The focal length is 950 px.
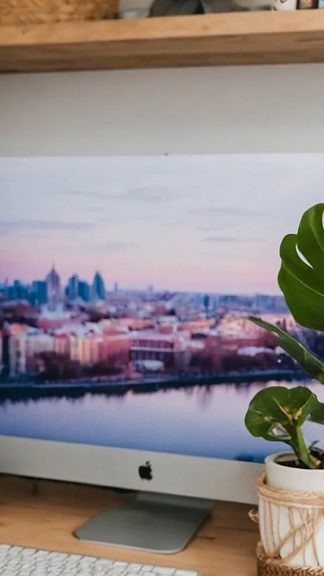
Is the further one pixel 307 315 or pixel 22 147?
pixel 22 147

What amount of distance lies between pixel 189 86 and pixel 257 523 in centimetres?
76

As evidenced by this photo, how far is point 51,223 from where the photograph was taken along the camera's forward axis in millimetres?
1606

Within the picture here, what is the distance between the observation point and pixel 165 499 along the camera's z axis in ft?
5.44

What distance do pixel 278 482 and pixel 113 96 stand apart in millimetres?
798

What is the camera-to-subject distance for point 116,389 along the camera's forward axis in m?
1.58

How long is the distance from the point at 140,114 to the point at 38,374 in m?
0.50

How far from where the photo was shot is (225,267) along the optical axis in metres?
1.50

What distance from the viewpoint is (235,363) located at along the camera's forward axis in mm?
1514

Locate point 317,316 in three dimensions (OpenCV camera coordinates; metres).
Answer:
(0.21, 0.04, 1.30)

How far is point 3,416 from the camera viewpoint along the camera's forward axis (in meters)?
1.66

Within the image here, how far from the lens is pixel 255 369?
150 cm

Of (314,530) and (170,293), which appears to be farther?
(170,293)

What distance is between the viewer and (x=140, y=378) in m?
1.57

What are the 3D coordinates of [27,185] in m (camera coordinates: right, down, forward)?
(-0.23, -0.17, 1.62)

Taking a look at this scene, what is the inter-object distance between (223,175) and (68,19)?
0.35 metres

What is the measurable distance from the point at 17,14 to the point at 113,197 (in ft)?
1.05

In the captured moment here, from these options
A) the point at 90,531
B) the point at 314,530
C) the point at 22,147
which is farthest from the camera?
the point at 22,147

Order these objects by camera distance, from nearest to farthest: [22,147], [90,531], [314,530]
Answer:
[314,530] < [90,531] < [22,147]

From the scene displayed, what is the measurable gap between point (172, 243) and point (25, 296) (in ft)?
0.96

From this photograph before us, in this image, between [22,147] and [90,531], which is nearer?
[90,531]

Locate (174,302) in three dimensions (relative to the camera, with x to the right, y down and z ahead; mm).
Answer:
(20, 24, 1538)

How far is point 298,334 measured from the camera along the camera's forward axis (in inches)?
58.1
